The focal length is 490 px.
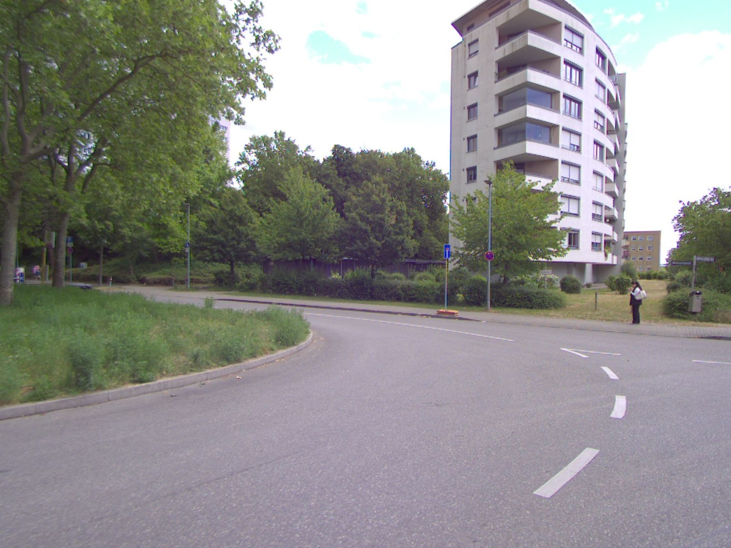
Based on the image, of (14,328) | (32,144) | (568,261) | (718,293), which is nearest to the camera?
(14,328)

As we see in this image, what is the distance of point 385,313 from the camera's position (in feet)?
68.3

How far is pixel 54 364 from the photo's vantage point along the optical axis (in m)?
6.54

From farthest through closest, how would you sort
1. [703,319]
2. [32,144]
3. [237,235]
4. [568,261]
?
[568,261] > [237,235] > [703,319] > [32,144]

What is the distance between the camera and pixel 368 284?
29090 mm

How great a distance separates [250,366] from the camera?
8.29m

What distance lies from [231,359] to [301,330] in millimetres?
4196

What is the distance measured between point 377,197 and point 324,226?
4167 millimetres

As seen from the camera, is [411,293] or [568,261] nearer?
[411,293]

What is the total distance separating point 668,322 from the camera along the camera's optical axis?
1900 cm

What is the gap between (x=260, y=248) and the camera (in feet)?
124

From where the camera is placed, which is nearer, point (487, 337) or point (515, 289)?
point (487, 337)

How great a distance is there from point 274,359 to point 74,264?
50564mm

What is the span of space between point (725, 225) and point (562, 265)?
22584 millimetres

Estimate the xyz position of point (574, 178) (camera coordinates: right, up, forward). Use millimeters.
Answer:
(18620, 8133, 43725)

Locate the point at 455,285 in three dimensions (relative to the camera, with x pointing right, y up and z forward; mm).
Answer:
(5069, -653, 27662)

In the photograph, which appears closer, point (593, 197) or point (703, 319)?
point (703, 319)

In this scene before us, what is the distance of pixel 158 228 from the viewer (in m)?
43.7

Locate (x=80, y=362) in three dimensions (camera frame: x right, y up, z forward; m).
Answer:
(-3.45, -1.03, 5.88)

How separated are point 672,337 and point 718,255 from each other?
13663 millimetres

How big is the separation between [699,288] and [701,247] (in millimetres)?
2973

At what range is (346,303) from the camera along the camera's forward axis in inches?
957

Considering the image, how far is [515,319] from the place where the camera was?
19671mm
